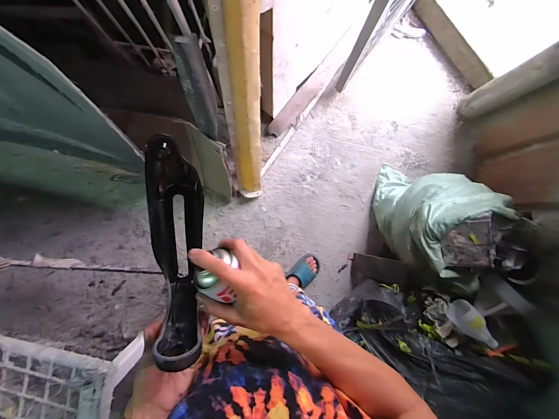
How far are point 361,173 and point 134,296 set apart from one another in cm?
135.1

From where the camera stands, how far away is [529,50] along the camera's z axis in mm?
1247

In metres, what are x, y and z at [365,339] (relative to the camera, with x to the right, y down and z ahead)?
(0.332, 0.503, 1.092)

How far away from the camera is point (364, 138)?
147.8 centimetres

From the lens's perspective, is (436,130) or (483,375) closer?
(483,375)

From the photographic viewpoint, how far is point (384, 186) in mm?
1426

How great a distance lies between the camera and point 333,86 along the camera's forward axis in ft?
4.794

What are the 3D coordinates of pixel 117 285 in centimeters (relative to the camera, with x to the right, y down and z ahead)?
(-84.3, 39.8, 147.0)

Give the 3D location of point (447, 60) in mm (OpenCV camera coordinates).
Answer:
(854, -757, 1428)

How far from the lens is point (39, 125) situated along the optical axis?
1.164 metres

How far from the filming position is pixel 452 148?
1.588 m

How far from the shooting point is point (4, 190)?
1499 millimetres

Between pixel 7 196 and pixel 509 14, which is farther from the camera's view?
pixel 7 196

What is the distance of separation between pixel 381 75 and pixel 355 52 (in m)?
0.491

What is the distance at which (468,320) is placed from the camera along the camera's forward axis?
93.8 cm

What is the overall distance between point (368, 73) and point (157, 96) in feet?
3.446

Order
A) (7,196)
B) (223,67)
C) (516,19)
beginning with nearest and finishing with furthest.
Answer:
(223,67) < (516,19) < (7,196)

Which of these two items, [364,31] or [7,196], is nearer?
[364,31]

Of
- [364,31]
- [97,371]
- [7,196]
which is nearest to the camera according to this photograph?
[97,371]

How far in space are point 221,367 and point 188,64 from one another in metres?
0.772

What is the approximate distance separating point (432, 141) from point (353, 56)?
2.195 feet

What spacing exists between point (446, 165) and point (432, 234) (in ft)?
2.332

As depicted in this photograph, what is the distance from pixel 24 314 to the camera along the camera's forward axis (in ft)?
4.795
